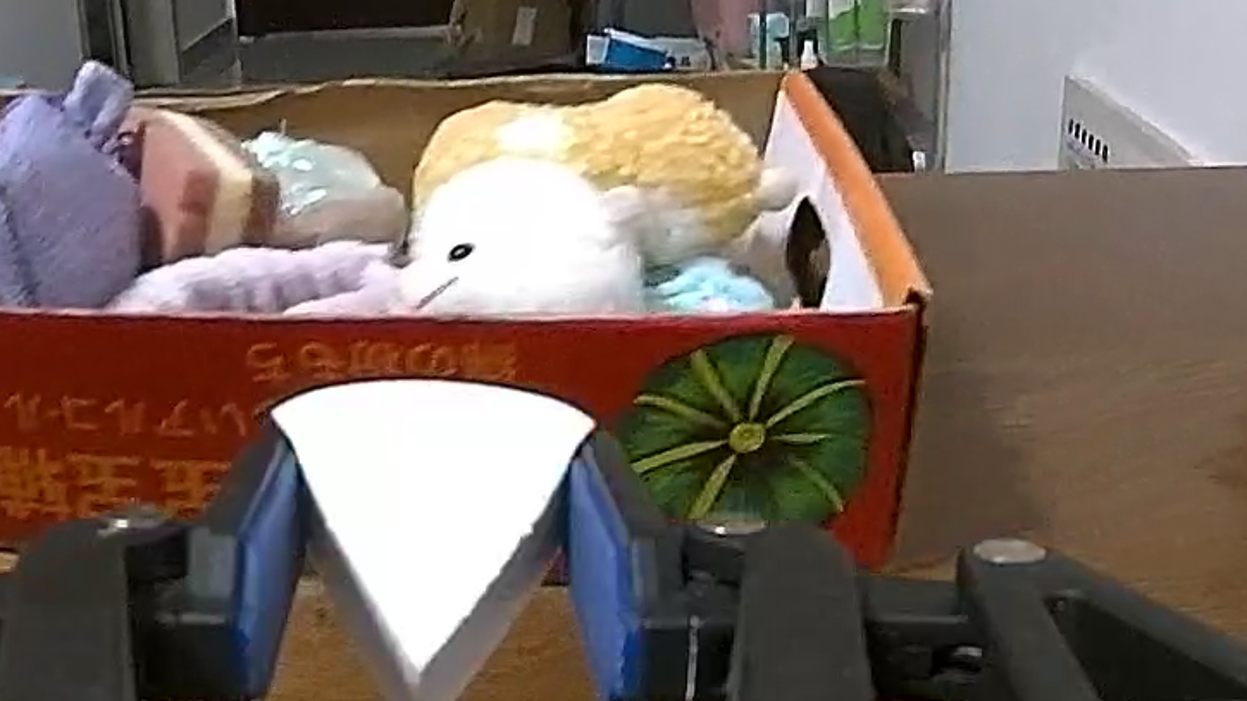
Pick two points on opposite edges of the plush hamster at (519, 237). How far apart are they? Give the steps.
True size ~ 5.7 cm
Opposite edges: (412, 237), (634, 237)
Apparent size = 634 - 412 = 222 px
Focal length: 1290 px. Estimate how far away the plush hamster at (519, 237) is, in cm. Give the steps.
Depth = focal length * true size / apparent size = 1290 * 5.7 / 222 = 33.1 cm
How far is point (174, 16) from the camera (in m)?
4.097
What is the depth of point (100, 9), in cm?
376.3
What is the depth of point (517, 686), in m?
0.251
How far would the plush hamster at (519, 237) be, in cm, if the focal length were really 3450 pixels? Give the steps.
Depth = focal length * true size / apparent size = 3450 * 5.7 / 222 = 88.6 cm
